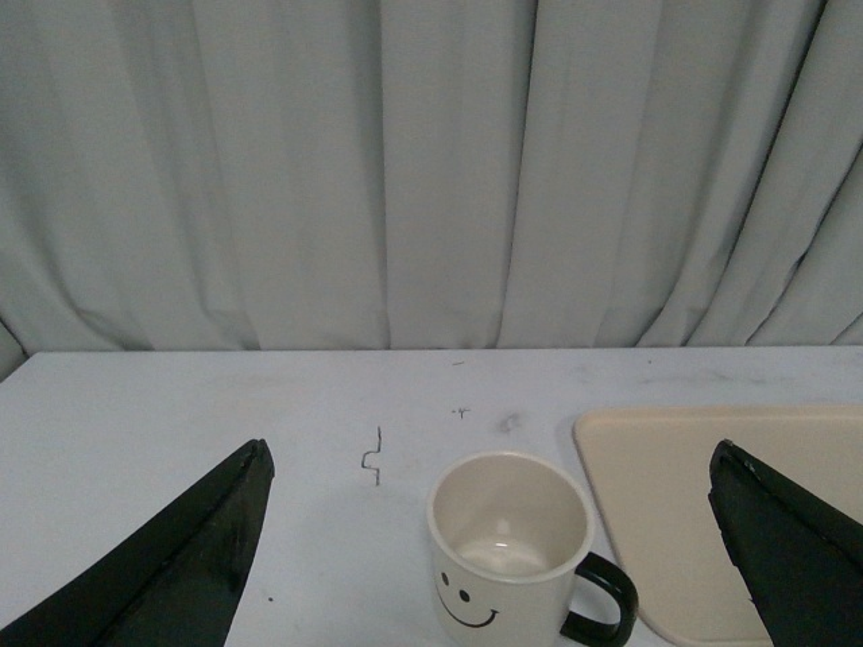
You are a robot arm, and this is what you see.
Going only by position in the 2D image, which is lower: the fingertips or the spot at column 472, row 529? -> the spot at column 472, row 529
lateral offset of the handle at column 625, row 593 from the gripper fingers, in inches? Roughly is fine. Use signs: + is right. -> +4
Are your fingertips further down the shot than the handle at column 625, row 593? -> no
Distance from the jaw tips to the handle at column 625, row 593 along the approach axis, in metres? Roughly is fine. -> 0.10
